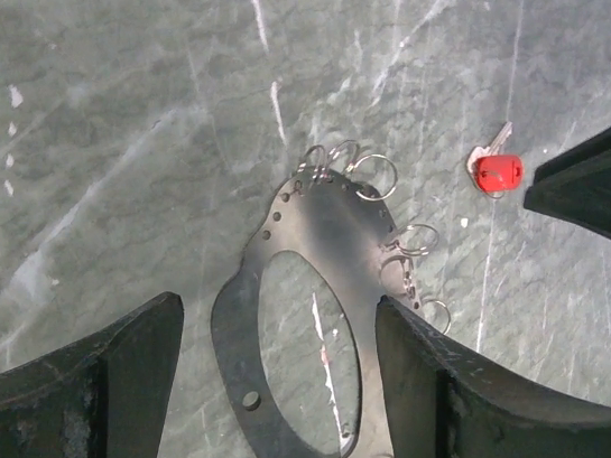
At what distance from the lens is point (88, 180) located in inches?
6.85

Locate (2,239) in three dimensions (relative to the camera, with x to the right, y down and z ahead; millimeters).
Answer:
(-102, 3, 159)

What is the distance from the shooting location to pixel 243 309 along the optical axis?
0.212 m

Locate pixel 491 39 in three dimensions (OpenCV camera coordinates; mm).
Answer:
(114, -115, 300)

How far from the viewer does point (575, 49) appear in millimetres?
356

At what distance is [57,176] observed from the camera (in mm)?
168

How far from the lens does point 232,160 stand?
8.11 inches

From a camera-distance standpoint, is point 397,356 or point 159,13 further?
point 159,13

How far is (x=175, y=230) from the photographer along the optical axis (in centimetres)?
19.3

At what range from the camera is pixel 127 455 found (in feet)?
0.327

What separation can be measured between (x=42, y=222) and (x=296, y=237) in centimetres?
10.6

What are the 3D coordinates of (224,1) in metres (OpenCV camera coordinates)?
(-0.033, -0.093, 0.201)

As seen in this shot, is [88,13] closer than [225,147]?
Yes

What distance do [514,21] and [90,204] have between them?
0.280 metres

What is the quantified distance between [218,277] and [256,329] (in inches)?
1.20

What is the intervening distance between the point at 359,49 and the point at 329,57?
0.79 inches

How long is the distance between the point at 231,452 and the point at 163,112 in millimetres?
149

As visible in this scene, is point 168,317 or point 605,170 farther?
point 605,170

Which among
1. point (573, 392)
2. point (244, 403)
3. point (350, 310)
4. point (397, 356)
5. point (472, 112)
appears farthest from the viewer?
point (573, 392)

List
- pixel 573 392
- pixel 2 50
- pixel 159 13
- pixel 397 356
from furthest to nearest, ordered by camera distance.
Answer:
pixel 573 392, pixel 159 13, pixel 2 50, pixel 397 356

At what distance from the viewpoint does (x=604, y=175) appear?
23.0cm

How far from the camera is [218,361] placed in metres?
0.206

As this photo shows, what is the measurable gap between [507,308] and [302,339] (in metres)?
0.166
